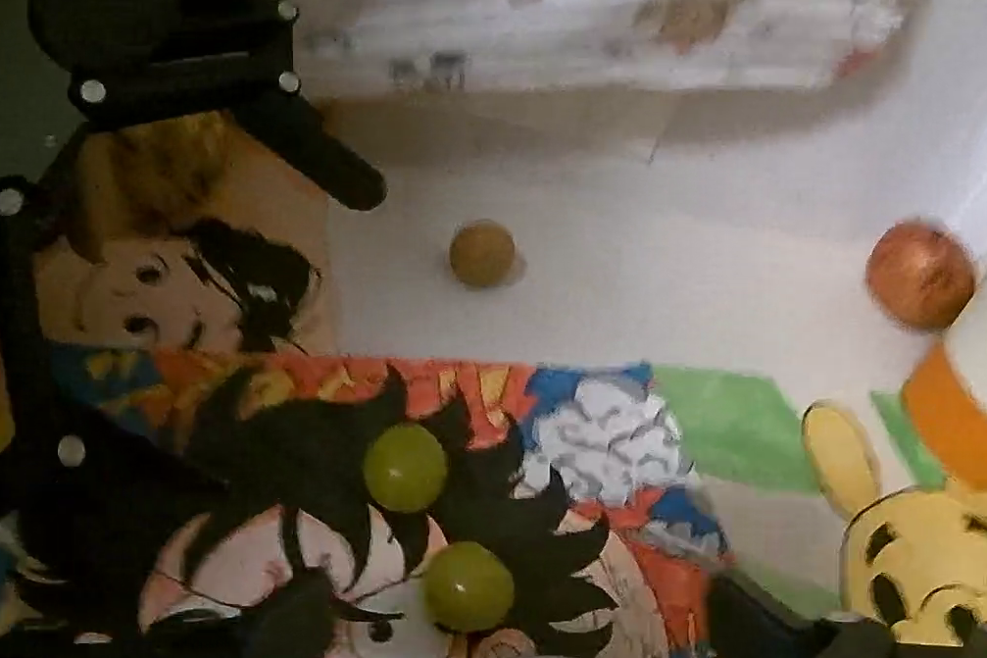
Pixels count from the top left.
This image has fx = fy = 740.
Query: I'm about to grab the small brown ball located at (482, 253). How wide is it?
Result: 27 mm
